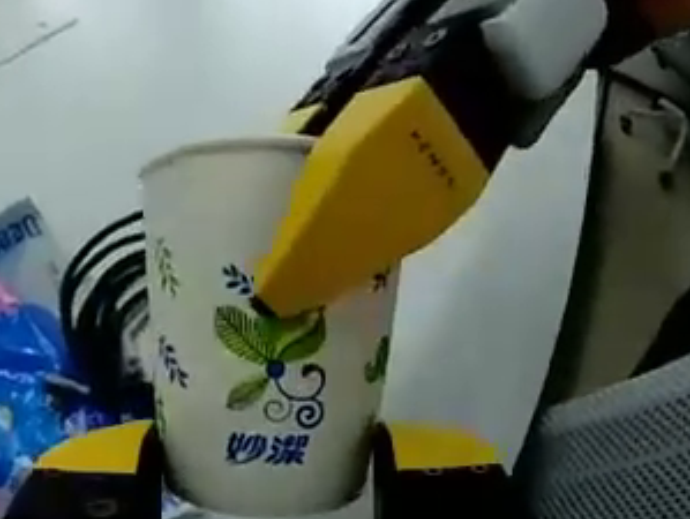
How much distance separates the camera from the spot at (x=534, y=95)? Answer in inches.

3.6 in.

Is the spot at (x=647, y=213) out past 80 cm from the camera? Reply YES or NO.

YES.

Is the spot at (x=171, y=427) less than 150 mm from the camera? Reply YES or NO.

YES.

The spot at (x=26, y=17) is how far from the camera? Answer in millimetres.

476 mm.

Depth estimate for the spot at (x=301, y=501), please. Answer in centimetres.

10.1 cm.

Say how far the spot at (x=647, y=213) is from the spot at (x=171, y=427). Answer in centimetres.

197.1 cm.

